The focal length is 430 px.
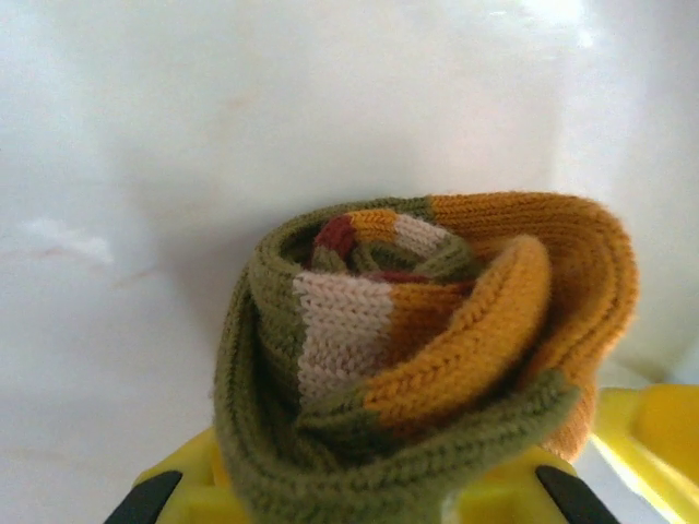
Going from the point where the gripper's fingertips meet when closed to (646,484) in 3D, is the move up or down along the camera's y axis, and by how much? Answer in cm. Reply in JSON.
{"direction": "down", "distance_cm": 2.7}

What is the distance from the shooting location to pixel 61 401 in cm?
9.3

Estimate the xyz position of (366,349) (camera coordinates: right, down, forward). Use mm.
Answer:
(3, 14, 67)

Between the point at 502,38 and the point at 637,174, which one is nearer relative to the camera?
the point at 502,38

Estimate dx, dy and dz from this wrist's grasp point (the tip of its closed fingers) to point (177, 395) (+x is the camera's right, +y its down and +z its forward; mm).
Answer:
(-42, -4, 6)

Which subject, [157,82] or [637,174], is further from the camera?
[637,174]

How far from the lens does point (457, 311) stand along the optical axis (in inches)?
2.53

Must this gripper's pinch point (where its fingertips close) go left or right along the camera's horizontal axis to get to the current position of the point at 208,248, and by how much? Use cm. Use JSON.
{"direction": "left", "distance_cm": 3.1}

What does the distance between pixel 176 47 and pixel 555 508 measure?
8.9 centimetres

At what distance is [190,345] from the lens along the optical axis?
0.095 metres

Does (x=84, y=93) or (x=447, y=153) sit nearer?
(x=84, y=93)

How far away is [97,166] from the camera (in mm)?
76

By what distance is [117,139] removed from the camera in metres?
0.076

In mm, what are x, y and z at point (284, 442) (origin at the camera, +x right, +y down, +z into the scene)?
(-11, 30, 71)

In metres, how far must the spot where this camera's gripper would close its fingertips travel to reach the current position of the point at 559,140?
0.078

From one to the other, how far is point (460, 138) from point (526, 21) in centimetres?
2.6

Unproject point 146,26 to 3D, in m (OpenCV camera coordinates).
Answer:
(-0.033, -0.039, 0.070)

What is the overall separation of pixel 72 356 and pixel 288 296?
5.5cm

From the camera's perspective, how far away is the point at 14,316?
0.273 ft

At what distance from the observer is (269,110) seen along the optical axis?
80 millimetres

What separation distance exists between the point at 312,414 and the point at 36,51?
0.236 feet

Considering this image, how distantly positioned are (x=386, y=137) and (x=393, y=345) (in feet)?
0.143

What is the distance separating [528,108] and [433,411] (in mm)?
69

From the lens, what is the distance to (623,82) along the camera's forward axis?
3.77 inches

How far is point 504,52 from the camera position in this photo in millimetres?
87
